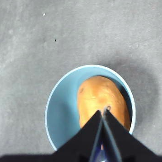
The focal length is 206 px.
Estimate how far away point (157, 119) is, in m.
0.271
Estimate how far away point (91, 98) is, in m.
0.247
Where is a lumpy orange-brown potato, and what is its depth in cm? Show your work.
Location: (101, 100)
Edges: (77, 102), (126, 102)
Size in pixels = 126 − 77 = 49 px
Real size ≈ 6.1 cm
Distance from the camera = focal length × real size ÷ size in pixels = 206 × 6.1 ÷ 49 = 25.6 cm
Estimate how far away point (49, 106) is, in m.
0.277
